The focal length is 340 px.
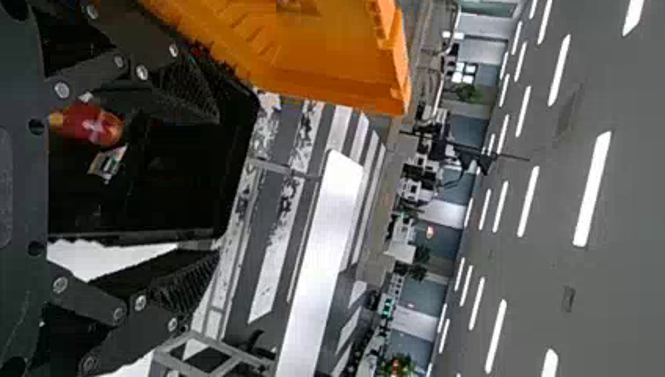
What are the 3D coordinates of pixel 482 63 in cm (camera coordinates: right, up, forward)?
(597.3, 492.2, 1350.6)

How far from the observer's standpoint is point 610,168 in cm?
340.4

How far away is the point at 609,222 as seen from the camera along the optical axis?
319.2 centimetres

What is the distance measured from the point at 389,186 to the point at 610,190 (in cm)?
448.4

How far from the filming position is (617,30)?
4.124 meters

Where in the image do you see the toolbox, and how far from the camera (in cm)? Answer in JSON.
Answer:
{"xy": [184, 184], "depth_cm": 41.4}

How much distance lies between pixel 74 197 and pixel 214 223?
5.68 inches

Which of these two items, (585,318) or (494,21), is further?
(494,21)

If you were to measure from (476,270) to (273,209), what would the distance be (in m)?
8.263

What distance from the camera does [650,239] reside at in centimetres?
254.5

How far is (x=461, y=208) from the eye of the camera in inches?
534.69

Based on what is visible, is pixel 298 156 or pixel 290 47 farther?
pixel 298 156

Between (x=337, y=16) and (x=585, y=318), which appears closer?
(x=337, y=16)

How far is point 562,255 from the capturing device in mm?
4062

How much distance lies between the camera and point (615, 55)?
3.971 meters

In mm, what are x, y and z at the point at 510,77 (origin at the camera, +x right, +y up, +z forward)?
(5998, 3681, 11398)

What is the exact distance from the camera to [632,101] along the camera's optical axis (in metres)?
3.331

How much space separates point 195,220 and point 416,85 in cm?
755.0
